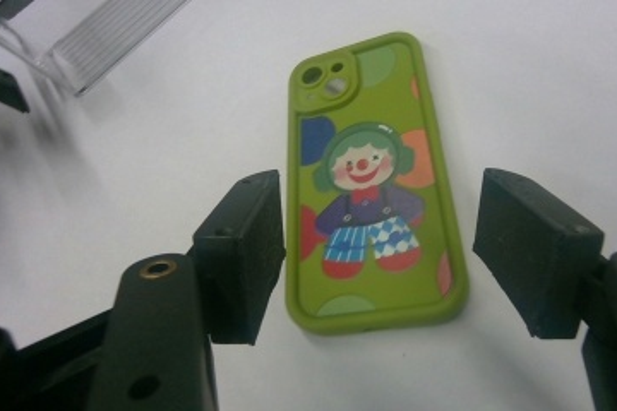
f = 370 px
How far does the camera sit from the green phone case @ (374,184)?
6.7 inches
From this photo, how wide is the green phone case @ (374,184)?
2.9 inches
